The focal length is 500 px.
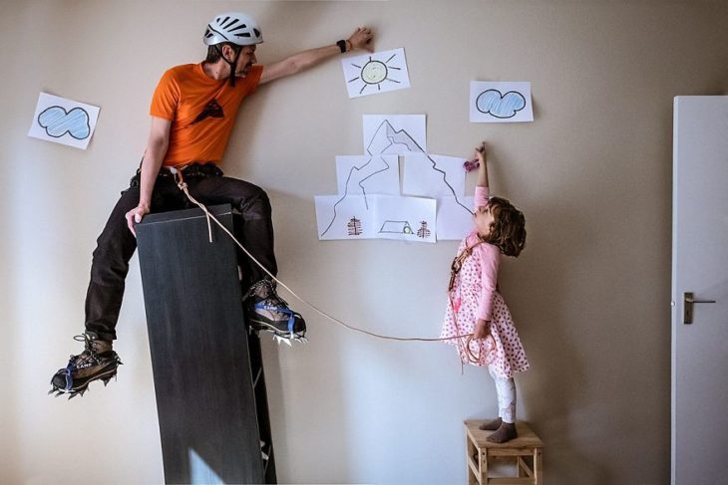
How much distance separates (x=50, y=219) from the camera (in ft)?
6.83

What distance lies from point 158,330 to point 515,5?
1.90 m

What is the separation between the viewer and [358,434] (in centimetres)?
214

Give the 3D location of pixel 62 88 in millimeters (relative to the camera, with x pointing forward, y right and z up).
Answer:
(2061, -1241, 636)

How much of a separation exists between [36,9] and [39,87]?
32 cm

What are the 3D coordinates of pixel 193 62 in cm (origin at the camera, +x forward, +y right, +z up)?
(206, -70, 74)

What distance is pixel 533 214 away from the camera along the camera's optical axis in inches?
83.5

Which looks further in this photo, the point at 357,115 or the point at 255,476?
the point at 357,115

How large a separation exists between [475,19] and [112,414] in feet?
7.39

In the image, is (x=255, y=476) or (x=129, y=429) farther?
(x=129, y=429)

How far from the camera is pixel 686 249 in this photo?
81.3 inches

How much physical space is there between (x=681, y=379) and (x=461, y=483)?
102 cm

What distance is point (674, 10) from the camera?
213cm

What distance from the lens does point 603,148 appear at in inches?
84.0

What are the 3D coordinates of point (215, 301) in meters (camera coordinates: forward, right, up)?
(1.69, -0.50, -0.20)

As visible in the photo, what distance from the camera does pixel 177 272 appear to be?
1.70 meters

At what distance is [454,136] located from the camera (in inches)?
82.4

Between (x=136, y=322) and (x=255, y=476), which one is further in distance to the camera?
(x=136, y=322)

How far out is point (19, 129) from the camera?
2070mm

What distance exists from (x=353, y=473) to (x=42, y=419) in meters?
1.33

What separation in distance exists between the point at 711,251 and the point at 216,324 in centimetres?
198
